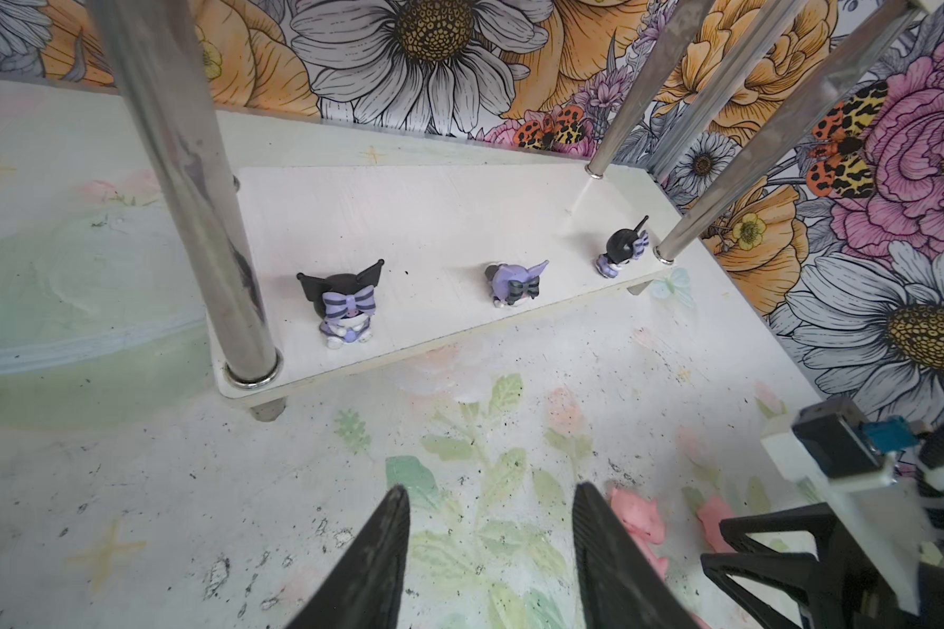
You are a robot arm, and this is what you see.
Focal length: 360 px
Which direction, left or right, aligns the end effector with the ruffled purple figurine seen at [512, 280]? Reply in plain English.

Right, judging by the image.

tcp to the ruffled purple figurine seen at [512, 280] along the approach axis, how far
Reply in plain English.

0.208 m from the fingertips.

